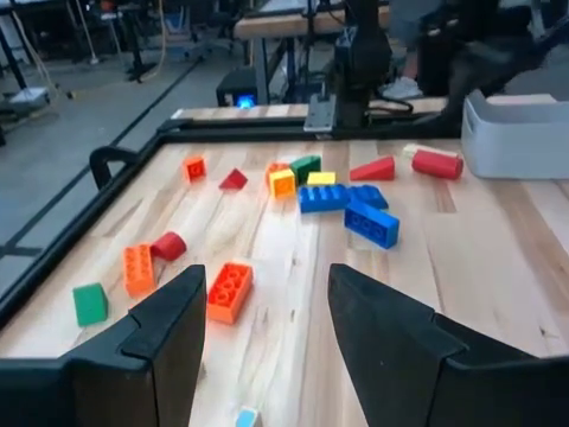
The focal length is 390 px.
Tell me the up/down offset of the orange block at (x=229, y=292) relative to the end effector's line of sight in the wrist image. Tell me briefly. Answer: About 5.9 inches down.
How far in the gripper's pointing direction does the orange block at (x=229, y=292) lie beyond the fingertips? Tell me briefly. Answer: That'd be 9.6 inches.
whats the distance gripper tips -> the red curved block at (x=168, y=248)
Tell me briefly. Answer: Close to 14.6 inches.
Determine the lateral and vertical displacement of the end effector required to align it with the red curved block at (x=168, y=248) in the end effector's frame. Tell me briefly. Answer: Go 3.4 inches left and 5.6 inches down.
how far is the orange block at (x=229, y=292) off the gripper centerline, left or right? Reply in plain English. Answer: 0.5 inches left to line up with the orange block at (x=229, y=292).
